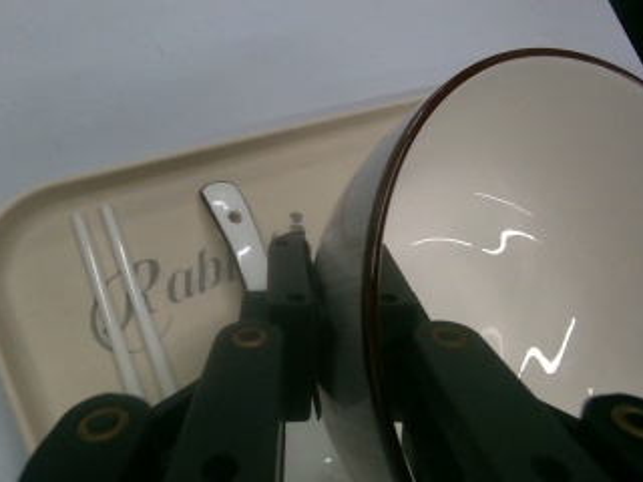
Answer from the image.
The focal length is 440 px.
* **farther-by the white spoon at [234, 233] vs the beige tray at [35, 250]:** 0.04 meters
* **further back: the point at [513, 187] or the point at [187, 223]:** The point at [187, 223]
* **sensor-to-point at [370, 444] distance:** 0.07 meters
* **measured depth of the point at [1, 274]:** 0.13 meters
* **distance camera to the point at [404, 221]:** 0.15 meters
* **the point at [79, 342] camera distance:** 0.14 meters
